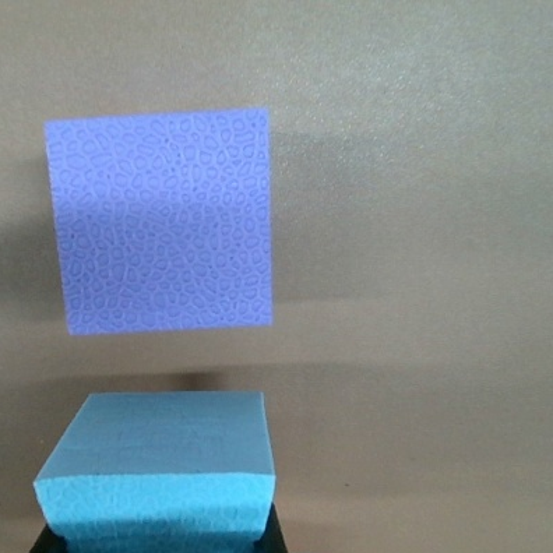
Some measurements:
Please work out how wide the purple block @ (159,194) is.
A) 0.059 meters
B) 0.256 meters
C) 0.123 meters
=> A) 0.059 meters
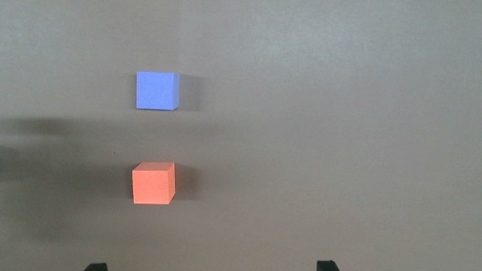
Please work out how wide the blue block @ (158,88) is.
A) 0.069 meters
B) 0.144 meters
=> A) 0.069 meters
